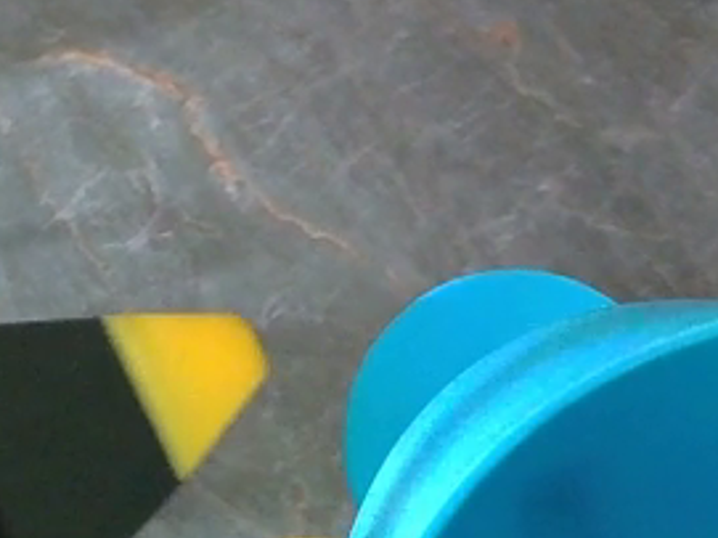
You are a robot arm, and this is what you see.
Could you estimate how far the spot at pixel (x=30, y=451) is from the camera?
About 19.4 centimetres from the camera.

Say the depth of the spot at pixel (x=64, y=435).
19.6 centimetres or so.

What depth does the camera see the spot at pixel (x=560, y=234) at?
I'd say 46.4 centimetres.

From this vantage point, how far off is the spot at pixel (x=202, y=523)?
It's about 43.0 centimetres away.

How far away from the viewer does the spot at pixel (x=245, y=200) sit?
It's roughly 47.1 centimetres from the lens.

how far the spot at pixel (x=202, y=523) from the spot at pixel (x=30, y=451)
Around 24.6 centimetres, point to point.

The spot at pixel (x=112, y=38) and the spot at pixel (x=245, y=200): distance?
They're about 10.8 centimetres apart.

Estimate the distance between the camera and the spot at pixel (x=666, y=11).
Around 49.6 centimetres.

